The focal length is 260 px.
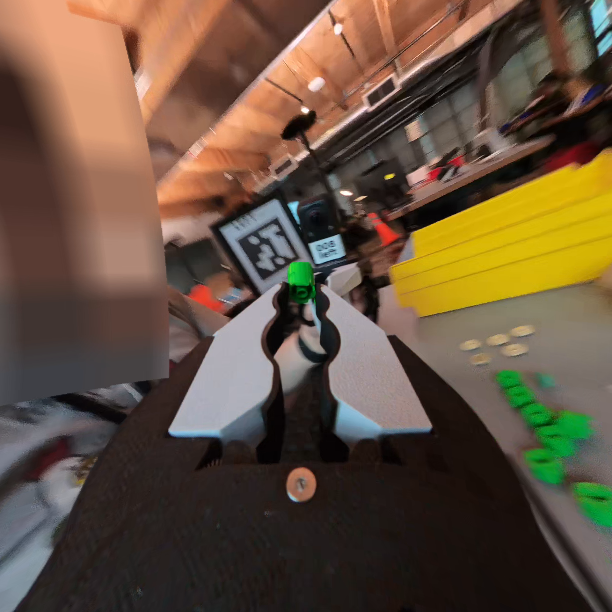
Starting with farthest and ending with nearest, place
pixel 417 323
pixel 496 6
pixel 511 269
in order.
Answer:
pixel 496 6 → pixel 417 323 → pixel 511 269

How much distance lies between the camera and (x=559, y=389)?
0.20 metres

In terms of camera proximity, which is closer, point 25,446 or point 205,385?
point 205,385

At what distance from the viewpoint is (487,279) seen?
0.34 m

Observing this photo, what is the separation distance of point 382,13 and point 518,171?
4.08 m

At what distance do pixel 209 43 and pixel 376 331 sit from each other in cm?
355.9

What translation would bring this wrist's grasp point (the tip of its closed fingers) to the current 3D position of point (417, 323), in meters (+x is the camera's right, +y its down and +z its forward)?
(0.179, 0.041, 0.255)

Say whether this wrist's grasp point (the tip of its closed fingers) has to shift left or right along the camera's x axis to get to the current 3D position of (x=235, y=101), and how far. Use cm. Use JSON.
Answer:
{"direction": "left", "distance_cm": 72.5}

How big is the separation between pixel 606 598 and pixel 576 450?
75mm

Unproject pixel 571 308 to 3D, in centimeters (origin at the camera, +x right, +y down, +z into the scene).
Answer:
(28.4, 0.3, 27.5)

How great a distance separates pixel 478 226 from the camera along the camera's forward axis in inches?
18.80

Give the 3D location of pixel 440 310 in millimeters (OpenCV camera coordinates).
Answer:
(207, 7, 394)

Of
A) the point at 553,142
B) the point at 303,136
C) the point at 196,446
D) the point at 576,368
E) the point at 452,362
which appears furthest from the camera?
the point at 553,142

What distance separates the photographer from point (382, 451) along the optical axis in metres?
0.06

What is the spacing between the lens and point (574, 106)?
306.5 cm

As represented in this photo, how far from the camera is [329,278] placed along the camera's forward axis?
203 millimetres

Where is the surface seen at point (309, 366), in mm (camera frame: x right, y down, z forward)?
(6, 100, 423)

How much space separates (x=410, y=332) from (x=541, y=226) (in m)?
0.20

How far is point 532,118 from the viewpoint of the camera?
4229mm

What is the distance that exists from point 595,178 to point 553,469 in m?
0.47

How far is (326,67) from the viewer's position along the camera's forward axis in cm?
476.6

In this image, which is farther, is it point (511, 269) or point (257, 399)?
point (511, 269)

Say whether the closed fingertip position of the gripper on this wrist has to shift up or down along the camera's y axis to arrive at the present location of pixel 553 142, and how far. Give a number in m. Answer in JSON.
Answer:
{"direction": "up", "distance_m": 2.330}

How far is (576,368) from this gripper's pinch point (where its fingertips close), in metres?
0.24

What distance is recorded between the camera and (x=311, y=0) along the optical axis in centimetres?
206.3

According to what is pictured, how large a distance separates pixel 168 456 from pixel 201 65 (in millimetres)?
3621

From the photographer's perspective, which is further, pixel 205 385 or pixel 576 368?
pixel 576 368
